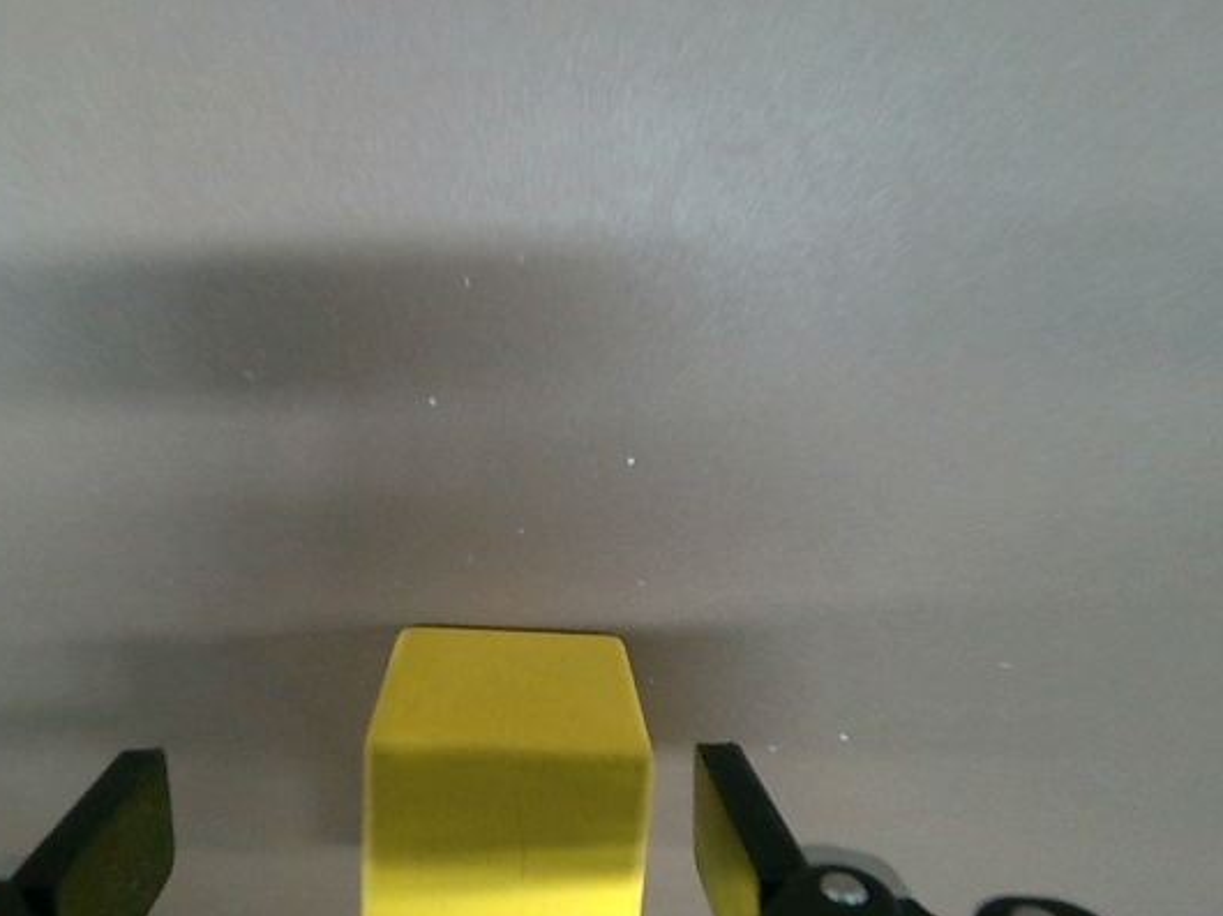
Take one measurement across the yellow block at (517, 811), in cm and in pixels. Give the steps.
Real size ≈ 5.0 cm
Opposite edges: (363, 803), (649, 818)
Apparent size = √((649 − 363)² + (818 − 803)²) = 286 px
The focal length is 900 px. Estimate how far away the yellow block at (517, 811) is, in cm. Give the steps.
Distance = focal length × real size ÷ apparent size = 900 × 5.0 ÷ 286 = 15.7 cm
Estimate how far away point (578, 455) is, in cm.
19.0
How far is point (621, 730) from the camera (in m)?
0.161
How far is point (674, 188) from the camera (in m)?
0.178
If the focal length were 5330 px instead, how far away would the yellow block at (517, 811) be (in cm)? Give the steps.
Distance = focal length × real size ÷ apparent size = 5330 × 5.0 ÷ 286 = 93.2 cm
